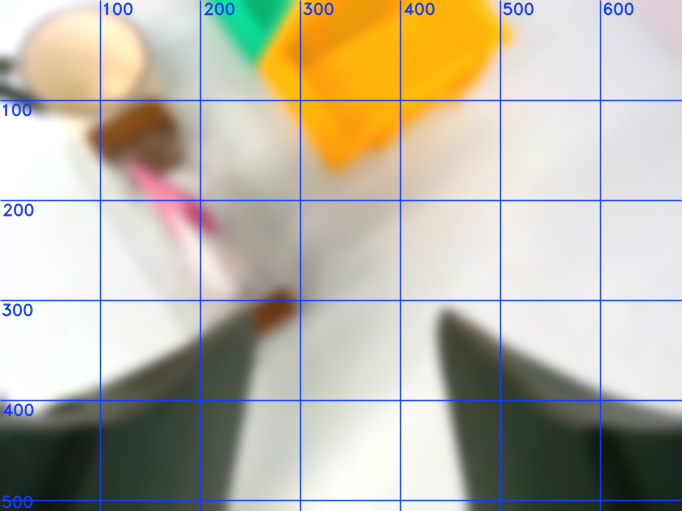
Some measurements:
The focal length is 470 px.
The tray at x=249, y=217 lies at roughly 408 millimetres from the camera.
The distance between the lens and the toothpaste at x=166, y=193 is 250 millimetres.
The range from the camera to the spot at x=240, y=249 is 401 millimetres.
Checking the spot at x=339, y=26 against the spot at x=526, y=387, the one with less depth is the spot at x=526, y=387.
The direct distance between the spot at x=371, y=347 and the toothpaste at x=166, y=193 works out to 215 millimetres.
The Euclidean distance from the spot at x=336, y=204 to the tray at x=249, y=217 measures 77 millimetres.
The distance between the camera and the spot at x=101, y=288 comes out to 387 millimetres.
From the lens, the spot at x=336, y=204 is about 419 millimetres away.
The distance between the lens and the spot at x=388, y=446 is 373 millimetres.
